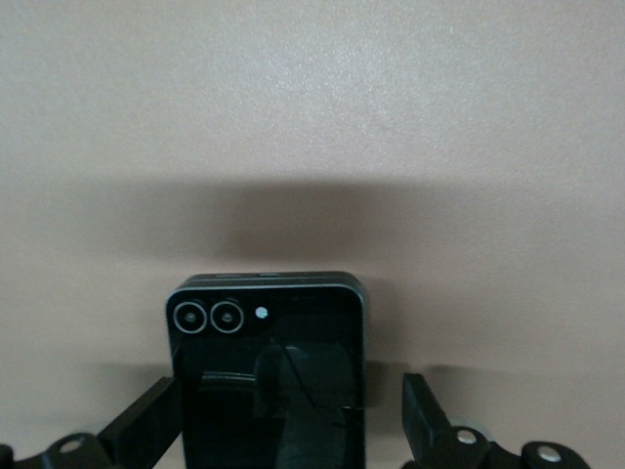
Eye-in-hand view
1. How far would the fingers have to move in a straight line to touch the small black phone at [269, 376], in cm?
about 3.0 cm
